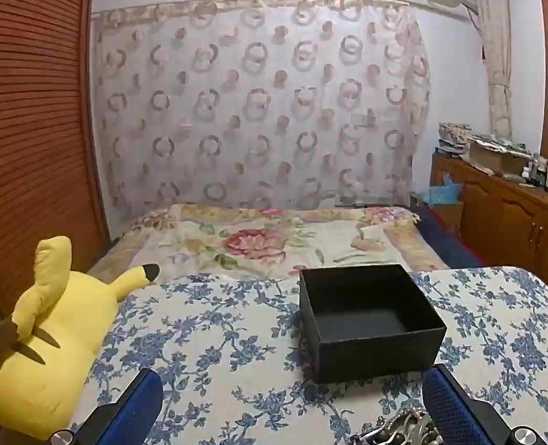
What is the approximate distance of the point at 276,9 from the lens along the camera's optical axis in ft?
6.024

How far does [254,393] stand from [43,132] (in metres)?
1.042

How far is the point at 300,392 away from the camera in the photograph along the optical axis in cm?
27.0

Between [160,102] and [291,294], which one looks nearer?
[291,294]

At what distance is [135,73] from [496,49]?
2446 mm

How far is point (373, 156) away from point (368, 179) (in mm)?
174

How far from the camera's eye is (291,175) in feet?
7.326

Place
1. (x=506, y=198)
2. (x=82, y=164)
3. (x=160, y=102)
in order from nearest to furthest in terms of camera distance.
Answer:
(x=82, y=164) < (x=506, y=198) < (x=160, y=102)

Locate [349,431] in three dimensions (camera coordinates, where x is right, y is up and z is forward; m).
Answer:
(0.063, -0.174, 0.226)

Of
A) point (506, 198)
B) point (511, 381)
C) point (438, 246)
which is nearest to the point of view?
point (511, 381)

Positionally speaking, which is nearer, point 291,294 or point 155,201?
point 291,294

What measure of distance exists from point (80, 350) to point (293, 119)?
6.303 ft

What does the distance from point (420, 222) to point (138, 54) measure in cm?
202.8

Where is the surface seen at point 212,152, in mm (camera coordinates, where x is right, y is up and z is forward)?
(-412, 483, 2144)

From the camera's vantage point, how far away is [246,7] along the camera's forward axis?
1.822 meters

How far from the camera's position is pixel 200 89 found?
1.995 m

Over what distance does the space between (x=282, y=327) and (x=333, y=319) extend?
0.204 ft

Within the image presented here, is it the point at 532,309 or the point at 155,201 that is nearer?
the point at 532,309

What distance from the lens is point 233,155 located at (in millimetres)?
2162

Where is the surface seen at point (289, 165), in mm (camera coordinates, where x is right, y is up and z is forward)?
(105, 391, 2209)

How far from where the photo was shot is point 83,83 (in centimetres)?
104.7

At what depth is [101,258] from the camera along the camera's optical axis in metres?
1.094

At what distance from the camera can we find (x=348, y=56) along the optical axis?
1965mm
